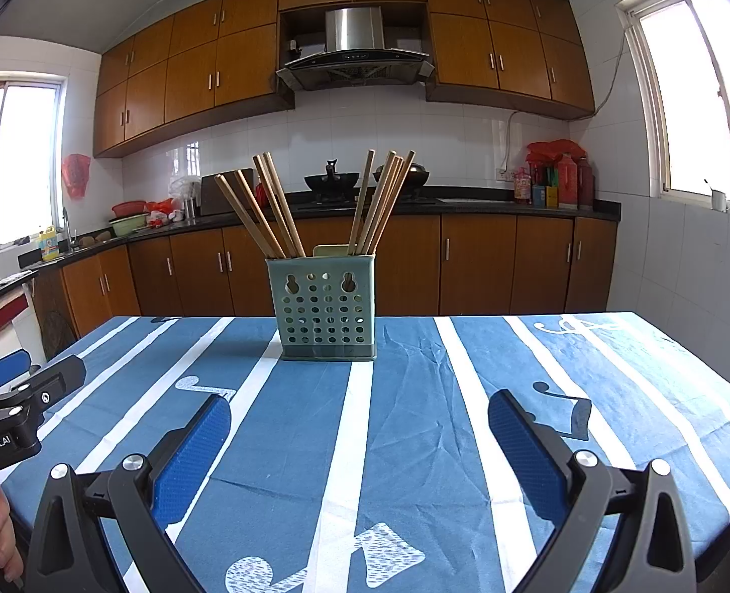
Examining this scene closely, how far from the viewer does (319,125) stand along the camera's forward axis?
185.0 centimetres

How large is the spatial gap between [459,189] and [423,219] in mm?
679

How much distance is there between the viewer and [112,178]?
1.834m

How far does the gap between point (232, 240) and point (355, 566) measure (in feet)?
5.334

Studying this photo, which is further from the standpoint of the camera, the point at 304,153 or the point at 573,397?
the point at 304,153

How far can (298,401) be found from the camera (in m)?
0.328

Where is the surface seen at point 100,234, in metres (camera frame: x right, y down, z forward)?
(-2.040, -0.499, 1.718)

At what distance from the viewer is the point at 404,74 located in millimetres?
1546

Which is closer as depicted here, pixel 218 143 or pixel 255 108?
pixel 255 108

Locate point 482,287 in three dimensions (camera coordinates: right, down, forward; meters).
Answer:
(0.626, -0.052, 1.574)

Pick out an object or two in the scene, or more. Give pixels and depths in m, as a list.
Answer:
- green perforated utensil holder (326,314): 0.390 m
- blue striped tablecloth (411,432): 0.277 m

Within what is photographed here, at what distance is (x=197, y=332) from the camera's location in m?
0.498

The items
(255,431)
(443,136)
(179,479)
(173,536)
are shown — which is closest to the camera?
(179,479)

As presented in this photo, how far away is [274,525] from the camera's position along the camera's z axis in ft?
0.580

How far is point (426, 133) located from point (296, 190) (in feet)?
3.143

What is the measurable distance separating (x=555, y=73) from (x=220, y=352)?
2.249m

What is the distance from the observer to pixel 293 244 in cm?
35.1

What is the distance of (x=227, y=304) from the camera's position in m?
1.659
